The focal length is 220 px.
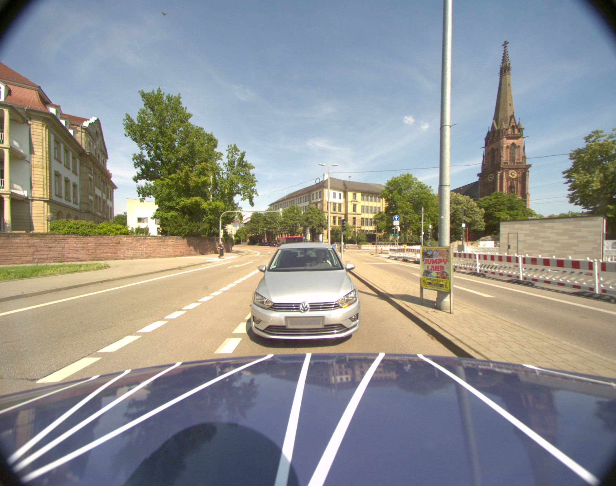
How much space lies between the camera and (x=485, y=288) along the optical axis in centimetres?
783

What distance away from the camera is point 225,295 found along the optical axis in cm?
727

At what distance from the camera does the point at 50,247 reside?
52.4 feet

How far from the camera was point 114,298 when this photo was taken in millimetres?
7052

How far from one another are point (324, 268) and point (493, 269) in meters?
15.3

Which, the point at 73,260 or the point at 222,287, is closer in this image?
the point at 222,287

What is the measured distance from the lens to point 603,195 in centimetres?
3317

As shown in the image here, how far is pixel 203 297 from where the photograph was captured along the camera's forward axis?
278 inches

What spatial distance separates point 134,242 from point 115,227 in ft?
6.14

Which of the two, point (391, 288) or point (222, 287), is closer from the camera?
point (391, 288)

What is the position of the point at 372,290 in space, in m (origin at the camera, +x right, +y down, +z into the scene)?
(2.00, 1.42, 6.86)

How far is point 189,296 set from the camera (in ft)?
23.5

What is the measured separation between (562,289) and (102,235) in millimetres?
28367

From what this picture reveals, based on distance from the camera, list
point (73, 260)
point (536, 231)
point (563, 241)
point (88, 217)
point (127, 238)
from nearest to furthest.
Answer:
point (563, 241) → point (536, 231) → point (73, 260) → point (127, 238) → point (88, 217)

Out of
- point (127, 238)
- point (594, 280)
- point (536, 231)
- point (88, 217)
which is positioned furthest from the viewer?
point (88, 217)

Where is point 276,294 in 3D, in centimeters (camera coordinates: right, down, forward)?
(-51, 77, 338)

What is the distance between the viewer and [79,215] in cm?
3206

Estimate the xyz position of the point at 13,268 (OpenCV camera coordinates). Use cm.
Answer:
(-1756, 138, 1285)

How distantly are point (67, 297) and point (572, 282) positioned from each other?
63.0 ft

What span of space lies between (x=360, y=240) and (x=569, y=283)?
53282 mm

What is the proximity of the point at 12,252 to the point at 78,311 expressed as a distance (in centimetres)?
1681

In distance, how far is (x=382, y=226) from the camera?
65481 mm

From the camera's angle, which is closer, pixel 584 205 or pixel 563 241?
pixel 563 241
